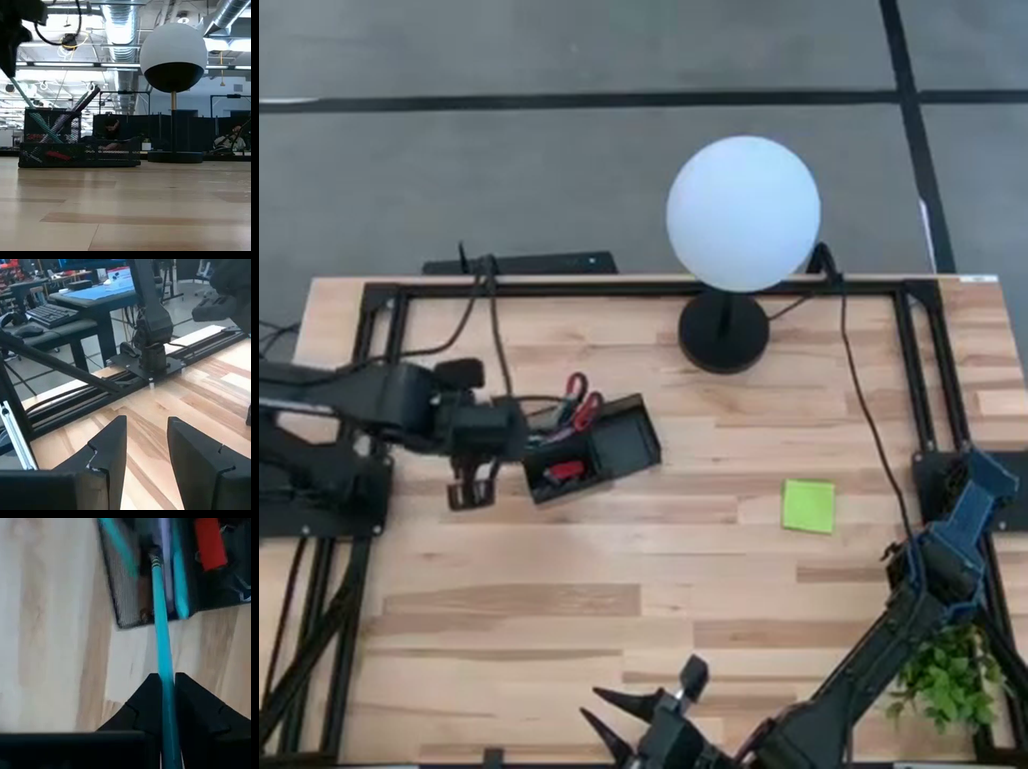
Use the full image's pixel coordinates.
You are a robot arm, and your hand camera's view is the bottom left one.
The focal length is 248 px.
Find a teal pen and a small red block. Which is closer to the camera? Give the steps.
Teal pen: pixel (162, 648), depth ~ 11.0 cm
Small red block: pixel (209, 541), depth ~ 22.3 cm
Comparison: 11.0 < 22.3
Closer: teal pen
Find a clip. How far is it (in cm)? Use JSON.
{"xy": [246, 591], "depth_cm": 22.2}
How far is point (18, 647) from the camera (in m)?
0.33
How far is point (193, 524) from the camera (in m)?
0.23
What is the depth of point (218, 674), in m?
0.26
